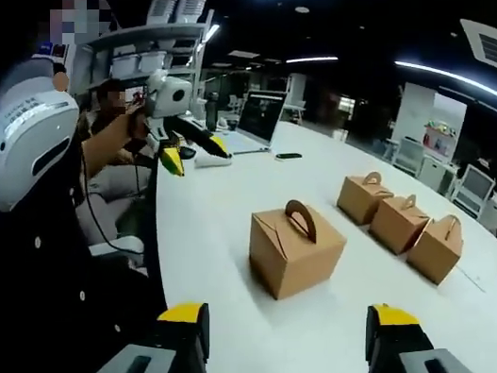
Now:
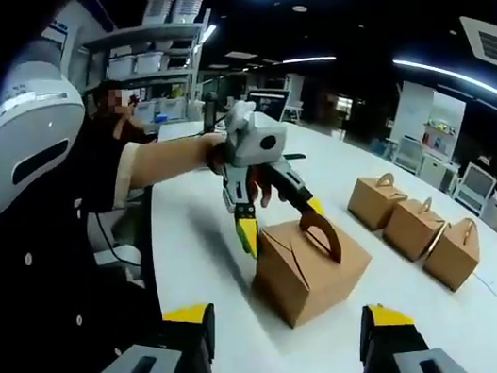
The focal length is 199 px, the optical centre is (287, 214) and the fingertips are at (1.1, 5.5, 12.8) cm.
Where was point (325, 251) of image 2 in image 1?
[304, 233]
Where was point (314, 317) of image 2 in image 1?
[298, 293]
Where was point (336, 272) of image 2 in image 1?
[311, 249]
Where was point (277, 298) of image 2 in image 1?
[264, 273]
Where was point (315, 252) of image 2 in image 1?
[297, 235]
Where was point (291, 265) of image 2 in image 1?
[274, 242]
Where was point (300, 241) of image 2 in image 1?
[285, 226]
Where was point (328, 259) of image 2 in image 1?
[306, 239]
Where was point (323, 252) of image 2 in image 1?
[302, 234]
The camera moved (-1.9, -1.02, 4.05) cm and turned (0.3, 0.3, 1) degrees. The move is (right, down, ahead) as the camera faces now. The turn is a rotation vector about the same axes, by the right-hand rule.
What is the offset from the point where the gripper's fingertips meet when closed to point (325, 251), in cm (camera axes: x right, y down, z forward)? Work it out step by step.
Same point in image 1: (304, 233)
Lens distortion: small
With the camera's turn undone = (304, 233) rotated by (-0.3, -0.3, -1) degrees = (303, 234)
Shift in x = 303 - 325 = -22 px
Pixels from centre = 303 - 287 = 16 px
Depth = (focal length × move right - pixels from centre × move ahead) / shift = (199 × (-1.9) - 16 × 4.05) / (-22) = (-378.1 - 64.8) / (-22) = -442.9 / (-22) = 20.1 cm
Right of the camera ≈ 4.0 cm
Down from the camera ≈ 3.9 cm
From the fingertips = (right, down, depth) - fingertips = (4.0, 3.9, 20.1) - (1.1, 5.5, 12.8) = (2.9, -1.6, 7.3) cm
Is that point where the fingertips would close? no
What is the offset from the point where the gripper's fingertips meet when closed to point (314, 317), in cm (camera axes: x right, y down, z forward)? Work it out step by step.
Same point in image 1: (298, 293)
Lens distortion: too large to triangulate
Depth ≈ 22.3 cm
Right of the camera ≈ 3.4 cm
Down from the camera ≈ 12.9 cm
From the fingertips = (right, down, depth) - fingertips = (3.4, 12.9, 22.3) - (1.1, 5.5, 12.8) = (2.3, 7.4, 9.5) cm
Is that point where the fingertips would close? no
